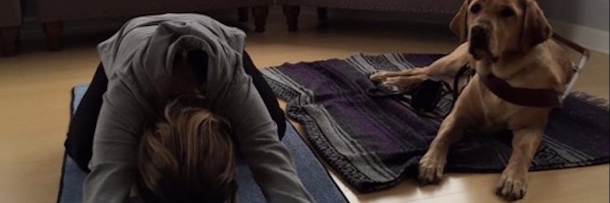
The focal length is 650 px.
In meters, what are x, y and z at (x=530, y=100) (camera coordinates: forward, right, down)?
(1.79, 0.62, 0.00)

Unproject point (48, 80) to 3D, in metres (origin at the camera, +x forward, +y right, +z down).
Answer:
(2.66, -1.05, -0.09)

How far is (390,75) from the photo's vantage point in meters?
2.51

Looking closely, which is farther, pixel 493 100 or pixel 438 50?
pixel 438 50

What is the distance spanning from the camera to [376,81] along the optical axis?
250cm

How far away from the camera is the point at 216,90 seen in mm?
1193

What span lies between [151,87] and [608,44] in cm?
94

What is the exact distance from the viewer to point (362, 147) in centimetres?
191

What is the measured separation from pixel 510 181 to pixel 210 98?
86cm

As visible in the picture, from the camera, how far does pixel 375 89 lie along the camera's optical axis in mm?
2406

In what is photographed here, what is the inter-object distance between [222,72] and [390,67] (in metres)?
1.62

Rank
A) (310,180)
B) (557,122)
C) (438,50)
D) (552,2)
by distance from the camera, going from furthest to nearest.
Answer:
1. (438,50)
2. (552,2)
3. (557,122)
4. (310,180)

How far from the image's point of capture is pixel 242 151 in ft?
3.98

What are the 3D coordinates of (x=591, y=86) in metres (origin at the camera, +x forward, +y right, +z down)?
(0.49, 0.22, -0.01)

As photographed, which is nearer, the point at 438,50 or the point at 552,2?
the point at 552,2

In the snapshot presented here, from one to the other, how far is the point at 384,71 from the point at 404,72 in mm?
132

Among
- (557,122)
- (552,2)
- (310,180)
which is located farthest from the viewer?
(552,2)

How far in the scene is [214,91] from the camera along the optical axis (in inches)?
47.0

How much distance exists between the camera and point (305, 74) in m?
2.61

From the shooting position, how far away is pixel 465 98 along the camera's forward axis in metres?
1.98

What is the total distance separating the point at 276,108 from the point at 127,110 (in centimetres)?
66

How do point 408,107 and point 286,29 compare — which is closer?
point 408,107

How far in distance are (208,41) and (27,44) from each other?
2.35 m
